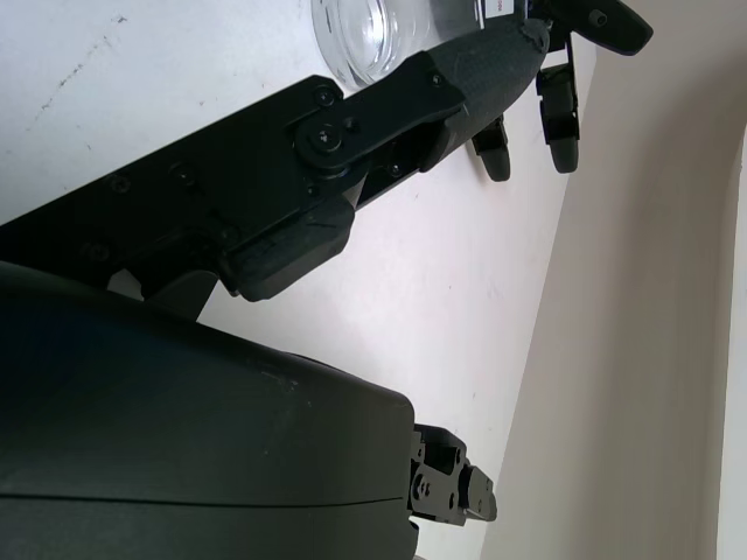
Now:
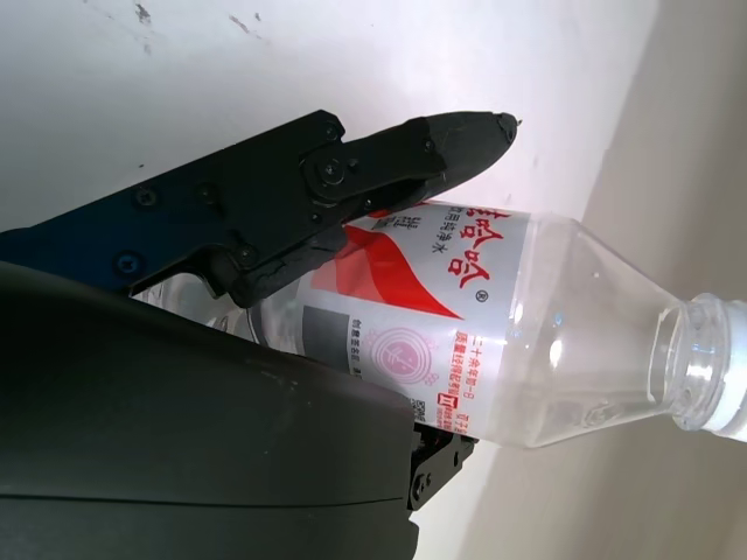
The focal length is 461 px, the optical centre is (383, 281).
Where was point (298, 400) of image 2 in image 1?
on the gripper
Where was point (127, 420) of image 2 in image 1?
on the gripper
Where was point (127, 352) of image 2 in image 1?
on the gripper
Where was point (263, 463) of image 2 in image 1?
on the gripper
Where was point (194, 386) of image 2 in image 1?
on the gripper
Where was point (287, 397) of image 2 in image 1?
on the gripper
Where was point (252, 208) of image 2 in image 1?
moved
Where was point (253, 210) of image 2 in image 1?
moved
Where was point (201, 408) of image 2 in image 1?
on the gripper
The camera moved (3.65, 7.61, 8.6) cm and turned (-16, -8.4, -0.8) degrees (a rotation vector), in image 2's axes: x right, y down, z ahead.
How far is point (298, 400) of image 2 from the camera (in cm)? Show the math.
In image 1: it moves with the camera, so can't triangulate
Estimated depth ≈ 7.0 cm
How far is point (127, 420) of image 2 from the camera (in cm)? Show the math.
In image 1: it moves with the camera, so can't triangulate
Estimated depth ≈ 5.2 cm
